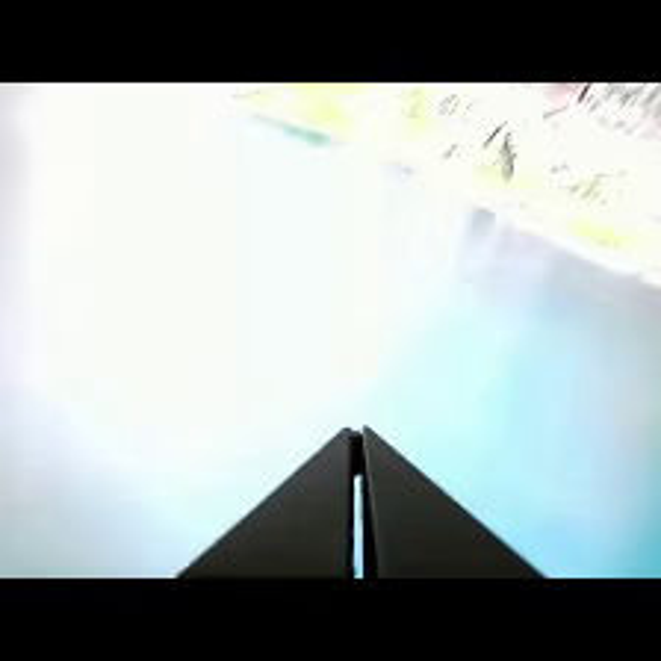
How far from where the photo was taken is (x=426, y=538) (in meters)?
0.108

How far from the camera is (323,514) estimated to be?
4.63 inches

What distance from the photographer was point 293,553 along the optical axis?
104mm

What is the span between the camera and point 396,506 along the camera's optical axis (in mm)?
122

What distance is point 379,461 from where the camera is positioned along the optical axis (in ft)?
0.471

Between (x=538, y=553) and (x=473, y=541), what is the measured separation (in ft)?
1.257

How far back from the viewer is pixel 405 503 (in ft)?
0.400

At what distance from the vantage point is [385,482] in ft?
0.433

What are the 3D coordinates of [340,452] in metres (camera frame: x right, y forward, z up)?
(0.012, 0.149, -0.019)

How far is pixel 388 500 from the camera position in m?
0.125

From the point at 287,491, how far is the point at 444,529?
0.097 ft

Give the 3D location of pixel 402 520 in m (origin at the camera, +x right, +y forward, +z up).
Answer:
(0.020, 0.116, -0.026)

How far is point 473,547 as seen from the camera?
0.106 metres

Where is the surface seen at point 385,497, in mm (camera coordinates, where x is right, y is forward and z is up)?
(18, 127, -24)
